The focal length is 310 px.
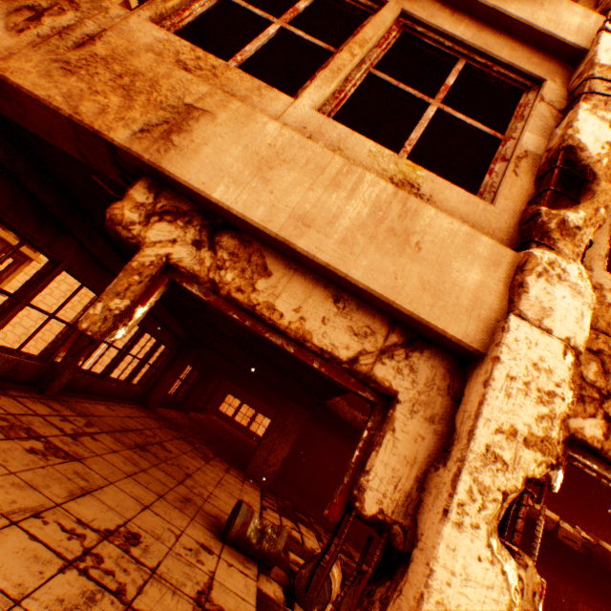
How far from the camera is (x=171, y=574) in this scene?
2949 millimetres

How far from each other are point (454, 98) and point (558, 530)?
7.97 m

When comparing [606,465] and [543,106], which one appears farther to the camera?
[543,106]

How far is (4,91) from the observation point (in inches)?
71.1

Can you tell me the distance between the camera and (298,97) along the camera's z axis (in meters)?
2.18

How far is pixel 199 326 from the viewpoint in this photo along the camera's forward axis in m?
7.57

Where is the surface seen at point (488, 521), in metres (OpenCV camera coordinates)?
(0.69, 0.81, 1.15)

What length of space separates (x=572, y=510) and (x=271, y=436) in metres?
15.8

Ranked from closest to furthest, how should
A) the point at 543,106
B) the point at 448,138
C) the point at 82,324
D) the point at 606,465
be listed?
1. the point at 82,324
2. the point at 606,465
3. the point at 543,106
4. the point at 448,138

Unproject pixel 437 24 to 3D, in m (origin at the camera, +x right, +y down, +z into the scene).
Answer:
(1.14, -2.42, 2.63)

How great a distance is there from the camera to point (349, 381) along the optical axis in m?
1.53

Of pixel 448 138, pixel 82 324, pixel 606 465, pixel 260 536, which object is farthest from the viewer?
pixel 260 536

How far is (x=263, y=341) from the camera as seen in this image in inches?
202

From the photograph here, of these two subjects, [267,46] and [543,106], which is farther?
[267,46]

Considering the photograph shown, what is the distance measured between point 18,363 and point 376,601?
20.2ft

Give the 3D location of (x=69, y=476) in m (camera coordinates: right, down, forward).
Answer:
(-2.69, 1.95, 3.48)

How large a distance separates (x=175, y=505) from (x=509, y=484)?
187 inches

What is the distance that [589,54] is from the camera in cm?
249

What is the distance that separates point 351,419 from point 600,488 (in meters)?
10.7

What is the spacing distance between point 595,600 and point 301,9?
22.3 m

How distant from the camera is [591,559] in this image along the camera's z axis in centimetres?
596

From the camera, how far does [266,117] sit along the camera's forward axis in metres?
1.83

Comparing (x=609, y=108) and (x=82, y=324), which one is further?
(x=609, y=108)
